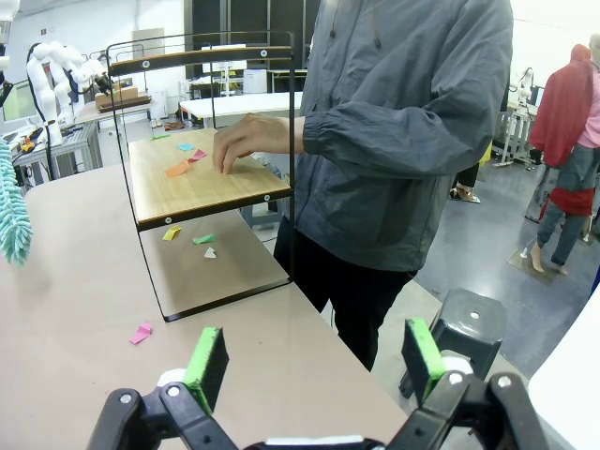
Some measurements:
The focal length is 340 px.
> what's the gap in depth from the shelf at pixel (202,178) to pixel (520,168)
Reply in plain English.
Pixel (520,168) sits 327.1 centimetres further back.
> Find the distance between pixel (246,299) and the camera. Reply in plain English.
I'd estimate 49.5 centimetres.
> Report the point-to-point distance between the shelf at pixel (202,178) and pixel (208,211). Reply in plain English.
The distance is about 9.3 centimetres.
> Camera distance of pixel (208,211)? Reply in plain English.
Roughly 40.5 centimetres from the viewpoint.
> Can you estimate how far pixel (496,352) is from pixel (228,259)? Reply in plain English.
Looks like 94.8 centimetres.
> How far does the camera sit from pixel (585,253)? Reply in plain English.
It's about 197.4 centimetres away.
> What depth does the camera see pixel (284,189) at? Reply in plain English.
Estimated at 44.5 centimetres.
